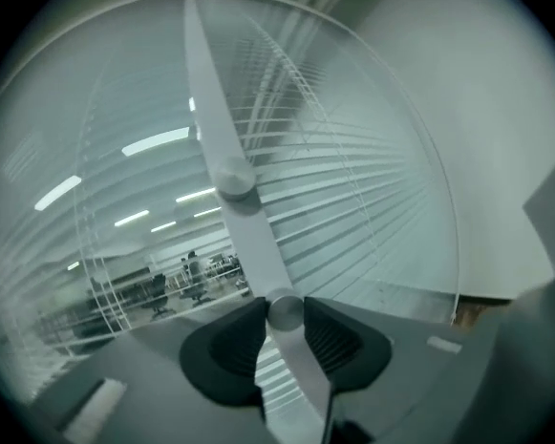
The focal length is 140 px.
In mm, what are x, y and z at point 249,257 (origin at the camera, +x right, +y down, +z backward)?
(-20, 26, -103)

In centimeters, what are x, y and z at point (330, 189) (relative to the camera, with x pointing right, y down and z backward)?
(6.8, -4.3, -17.8)

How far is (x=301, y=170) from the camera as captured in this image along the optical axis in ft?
0.543

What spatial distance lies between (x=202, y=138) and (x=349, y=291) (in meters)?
0.234

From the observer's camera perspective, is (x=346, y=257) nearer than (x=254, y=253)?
No

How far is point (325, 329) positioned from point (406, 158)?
46.0 centimetres

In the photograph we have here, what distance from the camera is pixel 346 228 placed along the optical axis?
17.9 centimetres

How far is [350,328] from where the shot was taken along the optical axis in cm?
5.2

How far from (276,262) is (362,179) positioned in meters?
0.198

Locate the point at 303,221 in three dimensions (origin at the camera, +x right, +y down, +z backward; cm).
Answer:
(2.9, -0.1, -15.8)

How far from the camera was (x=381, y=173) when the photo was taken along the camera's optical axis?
23.4 cm

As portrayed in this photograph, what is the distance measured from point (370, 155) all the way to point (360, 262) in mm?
198

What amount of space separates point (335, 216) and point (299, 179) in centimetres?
6.5

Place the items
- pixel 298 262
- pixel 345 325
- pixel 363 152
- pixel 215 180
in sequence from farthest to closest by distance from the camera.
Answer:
pixel 363 152 → pixel 298 262 → pixel 215 180 → pixel 345 325

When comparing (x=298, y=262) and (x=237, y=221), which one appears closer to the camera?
(x=237, y=221)

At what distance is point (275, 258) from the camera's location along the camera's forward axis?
10.8cm

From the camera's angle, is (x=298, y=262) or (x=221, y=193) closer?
(x=221, y=193)

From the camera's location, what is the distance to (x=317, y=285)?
152 mm

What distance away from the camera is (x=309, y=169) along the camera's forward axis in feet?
0.560

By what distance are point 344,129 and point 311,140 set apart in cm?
8.9

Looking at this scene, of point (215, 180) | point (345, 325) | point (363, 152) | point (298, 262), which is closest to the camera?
point (345, 325)

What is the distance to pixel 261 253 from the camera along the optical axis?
106mm

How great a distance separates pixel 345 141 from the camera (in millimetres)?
205
